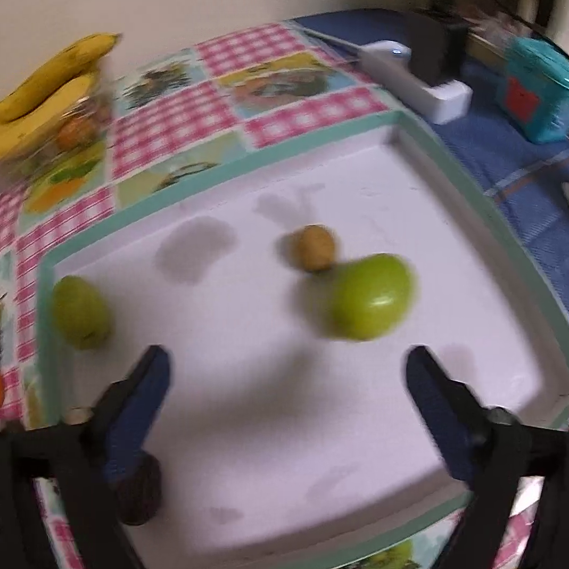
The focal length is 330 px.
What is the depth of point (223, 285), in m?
0.197
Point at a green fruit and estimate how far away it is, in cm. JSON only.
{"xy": [373, 290], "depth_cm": 14.7}
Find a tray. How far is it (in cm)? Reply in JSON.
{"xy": [297, 453], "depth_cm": 14.7}
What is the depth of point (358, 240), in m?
0.201
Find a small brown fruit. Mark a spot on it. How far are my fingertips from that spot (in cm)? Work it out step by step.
Where the fingertips would meet: at (288, 350), depth: about 12.9 cm
Small brown fruit: at (314, 247), depth: about 17.9 cm
Forward = object depth - fingertip depth = 17.9 - 12.9 = 5.0 cm
Right of the fingertips: about 1.5 cm
Down from the fingertips: about -4.4 cm
Straight-line distance = sqrt(forward^2 + right^2 + down^2) = sqrt(5.0^2 + 1.5^2 + (-4.4)^2) = 6.8 cm
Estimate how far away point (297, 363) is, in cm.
17.0
